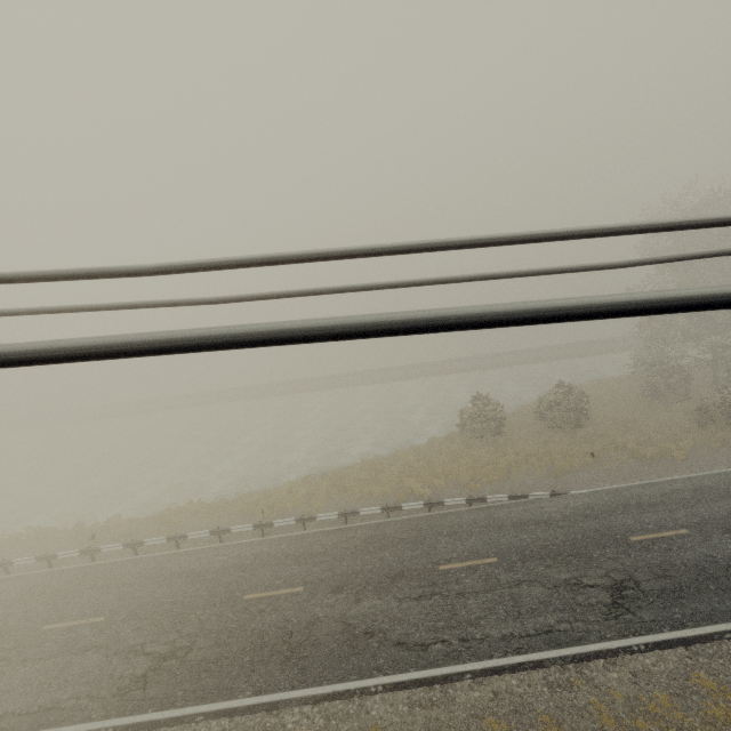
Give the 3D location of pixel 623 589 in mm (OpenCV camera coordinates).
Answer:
(8390, 7311, 11906)

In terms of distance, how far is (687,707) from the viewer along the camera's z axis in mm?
8820

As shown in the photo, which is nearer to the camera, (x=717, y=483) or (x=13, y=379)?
(x=717, y=483)

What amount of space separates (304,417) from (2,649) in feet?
83.9

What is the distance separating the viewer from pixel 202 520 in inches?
778

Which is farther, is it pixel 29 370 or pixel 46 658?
pixel 29 370

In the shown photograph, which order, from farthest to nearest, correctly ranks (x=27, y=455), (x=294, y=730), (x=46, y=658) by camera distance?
(x=27, y=455) > (x=46, y=658) > (x=294, y=730)

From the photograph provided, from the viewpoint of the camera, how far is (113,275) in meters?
2.35

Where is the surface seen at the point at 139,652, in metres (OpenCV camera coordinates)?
(-7.39, 9.41, 11.98)

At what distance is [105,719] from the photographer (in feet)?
33.4

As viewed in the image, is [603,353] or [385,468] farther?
[603,353]

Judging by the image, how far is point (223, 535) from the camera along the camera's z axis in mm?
18172

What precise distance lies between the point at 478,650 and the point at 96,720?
10.9 meters

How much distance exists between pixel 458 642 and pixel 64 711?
456 inches

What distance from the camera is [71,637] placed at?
12.9 m

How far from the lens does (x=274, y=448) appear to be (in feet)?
98.2

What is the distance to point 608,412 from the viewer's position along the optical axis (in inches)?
1020

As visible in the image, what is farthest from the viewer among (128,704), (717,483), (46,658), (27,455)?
(27,455)

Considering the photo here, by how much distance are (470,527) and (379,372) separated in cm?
3244
